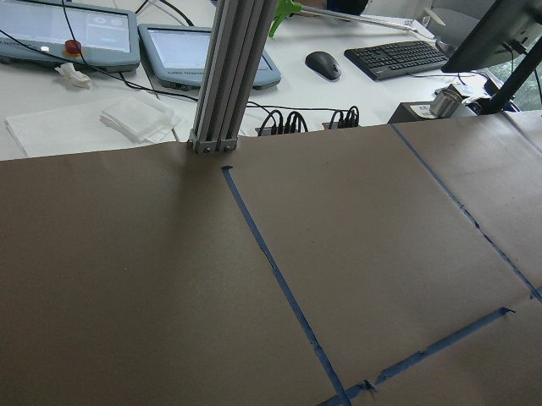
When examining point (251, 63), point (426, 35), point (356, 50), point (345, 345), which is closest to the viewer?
point (345, 345)

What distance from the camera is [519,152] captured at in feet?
2.75

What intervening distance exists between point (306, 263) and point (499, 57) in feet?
2.98

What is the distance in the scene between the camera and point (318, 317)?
1.494 ft

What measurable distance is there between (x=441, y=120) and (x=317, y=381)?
0.64m

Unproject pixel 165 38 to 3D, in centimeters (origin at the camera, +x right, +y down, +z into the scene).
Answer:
(-23.2, -36.6, 86.3)

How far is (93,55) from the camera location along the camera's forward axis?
2.477ft

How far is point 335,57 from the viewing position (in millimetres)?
1086

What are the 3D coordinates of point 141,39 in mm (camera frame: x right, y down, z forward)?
(-284, -361, 855)

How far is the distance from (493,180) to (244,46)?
21.32 inches

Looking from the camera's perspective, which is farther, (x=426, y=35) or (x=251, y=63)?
(x=426, y=35)

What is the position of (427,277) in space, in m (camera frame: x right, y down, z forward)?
(0.214, 0.099, 0.540)

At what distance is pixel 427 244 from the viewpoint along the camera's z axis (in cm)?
58.1

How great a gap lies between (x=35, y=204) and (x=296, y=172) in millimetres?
347

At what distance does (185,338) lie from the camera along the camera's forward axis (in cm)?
39.9

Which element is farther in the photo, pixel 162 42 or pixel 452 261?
pixel 162 42

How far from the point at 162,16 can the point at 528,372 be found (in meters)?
0.98

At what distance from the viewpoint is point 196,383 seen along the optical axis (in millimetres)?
375

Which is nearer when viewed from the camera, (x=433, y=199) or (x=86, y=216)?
(x=86, y=216)

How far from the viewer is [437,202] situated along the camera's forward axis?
0.65 metres

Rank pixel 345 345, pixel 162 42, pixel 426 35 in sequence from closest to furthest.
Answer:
pixel 345 345, pixel 162 42, pixel 426 35

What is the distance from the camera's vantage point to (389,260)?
540 mm

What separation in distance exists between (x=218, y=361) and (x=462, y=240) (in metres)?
0.42
